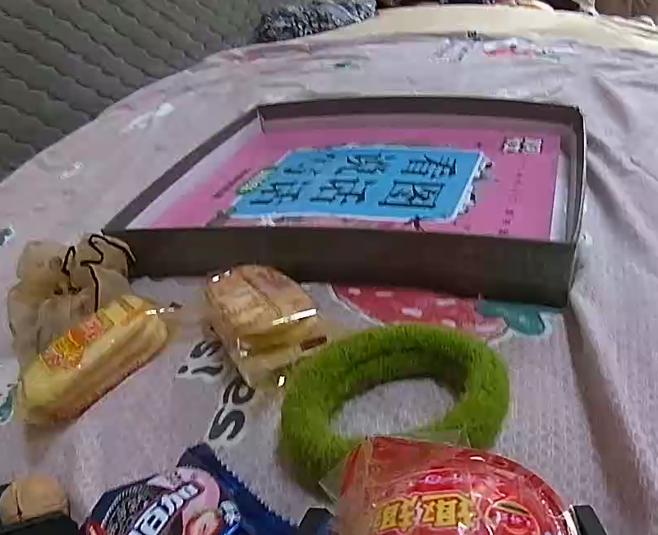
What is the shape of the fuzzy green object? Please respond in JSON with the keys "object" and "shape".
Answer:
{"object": "fuzzy green object", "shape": "ring"}
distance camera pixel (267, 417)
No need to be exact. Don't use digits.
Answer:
Nineteen centimetres.
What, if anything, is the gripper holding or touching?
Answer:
A shiny red package with yellow characters lies between the gripper's jaws, although it is not clear whether it is firmly held.
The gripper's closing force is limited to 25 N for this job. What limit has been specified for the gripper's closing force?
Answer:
25 N
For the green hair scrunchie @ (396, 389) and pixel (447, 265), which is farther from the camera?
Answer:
Pixel (447, 265).
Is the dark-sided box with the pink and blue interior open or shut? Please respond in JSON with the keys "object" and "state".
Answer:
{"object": "dark-sided box", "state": "open"}
